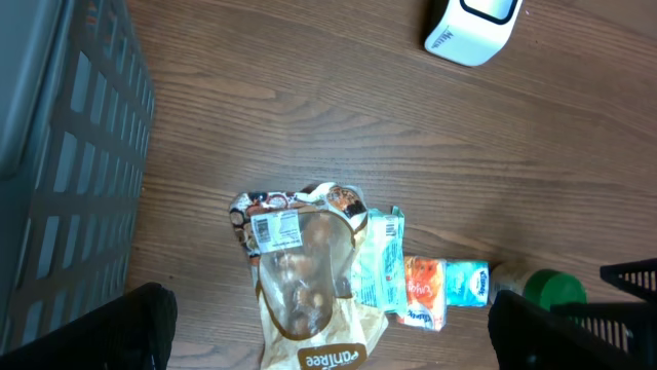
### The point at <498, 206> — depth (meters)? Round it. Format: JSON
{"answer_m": 0.45}

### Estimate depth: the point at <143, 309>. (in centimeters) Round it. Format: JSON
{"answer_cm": 8}

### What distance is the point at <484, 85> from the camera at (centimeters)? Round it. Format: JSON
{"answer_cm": 46}

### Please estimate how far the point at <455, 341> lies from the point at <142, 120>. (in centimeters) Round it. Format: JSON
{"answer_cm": 43}

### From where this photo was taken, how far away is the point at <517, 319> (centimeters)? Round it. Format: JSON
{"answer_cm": 8}

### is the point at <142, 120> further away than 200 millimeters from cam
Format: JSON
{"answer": true}

